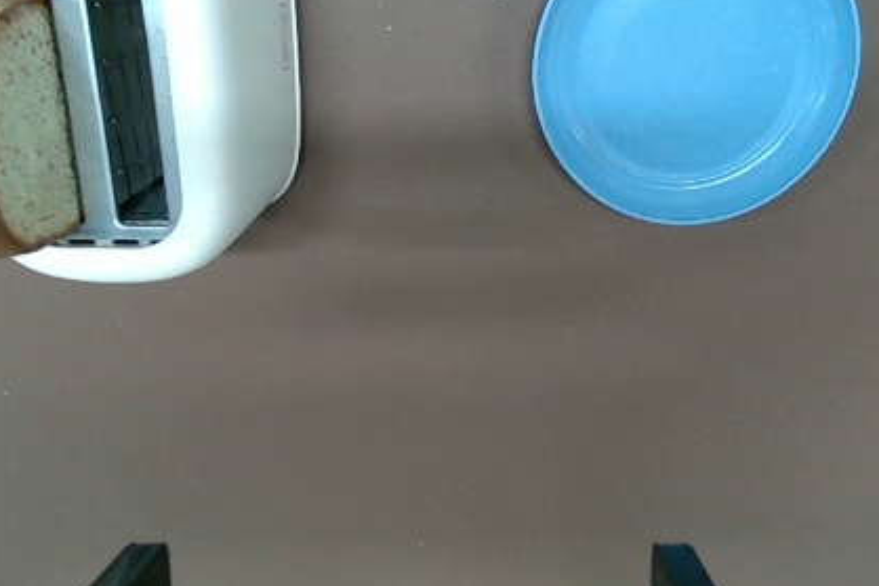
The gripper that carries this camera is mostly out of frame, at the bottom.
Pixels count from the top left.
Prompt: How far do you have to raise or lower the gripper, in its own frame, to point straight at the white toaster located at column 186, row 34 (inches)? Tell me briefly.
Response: Looks like 5.5 inches up.

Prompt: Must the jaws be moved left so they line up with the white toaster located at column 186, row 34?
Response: yes

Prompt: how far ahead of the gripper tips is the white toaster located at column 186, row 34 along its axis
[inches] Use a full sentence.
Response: The white toaster located at column 186, row 34 is 8.2 inches ahead.

